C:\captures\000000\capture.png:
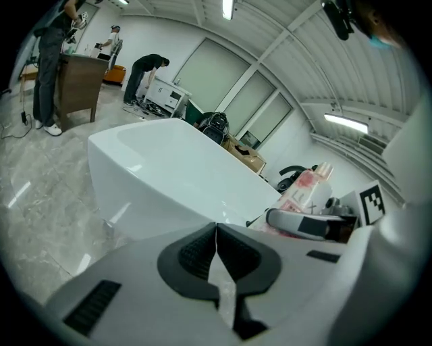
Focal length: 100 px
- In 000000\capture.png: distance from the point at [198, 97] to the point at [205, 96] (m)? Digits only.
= 0.23
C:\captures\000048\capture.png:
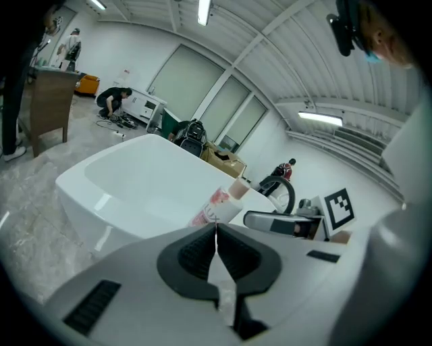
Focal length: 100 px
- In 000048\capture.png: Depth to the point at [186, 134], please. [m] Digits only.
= 1.36
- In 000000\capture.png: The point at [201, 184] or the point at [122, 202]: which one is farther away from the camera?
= point at [201, 184]
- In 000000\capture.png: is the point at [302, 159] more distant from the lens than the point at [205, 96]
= Yep
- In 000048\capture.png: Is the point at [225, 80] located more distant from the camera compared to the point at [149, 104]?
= Yep
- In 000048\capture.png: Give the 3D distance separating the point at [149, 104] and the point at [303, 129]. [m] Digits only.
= 4.97
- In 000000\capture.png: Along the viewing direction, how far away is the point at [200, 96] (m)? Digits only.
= 2.62
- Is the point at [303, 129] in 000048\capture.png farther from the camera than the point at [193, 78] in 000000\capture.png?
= Yep
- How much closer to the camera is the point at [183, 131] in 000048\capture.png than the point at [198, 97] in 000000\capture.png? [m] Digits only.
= 1.25
